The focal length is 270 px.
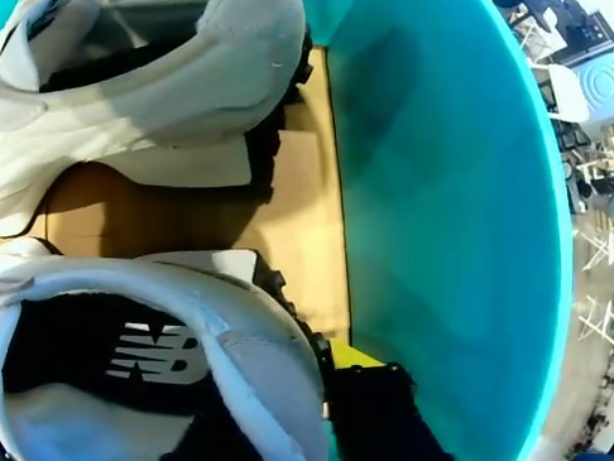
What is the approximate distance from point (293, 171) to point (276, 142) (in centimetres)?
2.3

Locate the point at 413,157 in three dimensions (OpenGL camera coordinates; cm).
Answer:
(4.4, 3.1, -10.2)

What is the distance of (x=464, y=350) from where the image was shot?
0.250ft

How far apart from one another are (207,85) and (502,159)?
0.305 feet

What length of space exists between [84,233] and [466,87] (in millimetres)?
208

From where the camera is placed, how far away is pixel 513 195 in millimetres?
59

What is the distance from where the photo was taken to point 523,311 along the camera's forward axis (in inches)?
2.16

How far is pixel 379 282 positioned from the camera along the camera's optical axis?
133 mm

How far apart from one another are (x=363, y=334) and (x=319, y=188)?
0.094m

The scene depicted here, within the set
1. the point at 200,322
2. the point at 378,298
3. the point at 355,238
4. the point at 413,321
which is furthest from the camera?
the point at 355,238

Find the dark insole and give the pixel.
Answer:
[108,365]

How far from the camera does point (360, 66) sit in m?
0.134

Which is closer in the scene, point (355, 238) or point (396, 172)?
point (396, 172)

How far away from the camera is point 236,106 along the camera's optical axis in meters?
0.091

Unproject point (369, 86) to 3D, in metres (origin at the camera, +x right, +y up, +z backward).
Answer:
(0.034, 0.079, -0.128)

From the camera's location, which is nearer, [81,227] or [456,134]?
[456,134]

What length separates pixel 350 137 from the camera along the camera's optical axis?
154mm

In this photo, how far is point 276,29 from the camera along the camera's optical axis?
0.210 ft
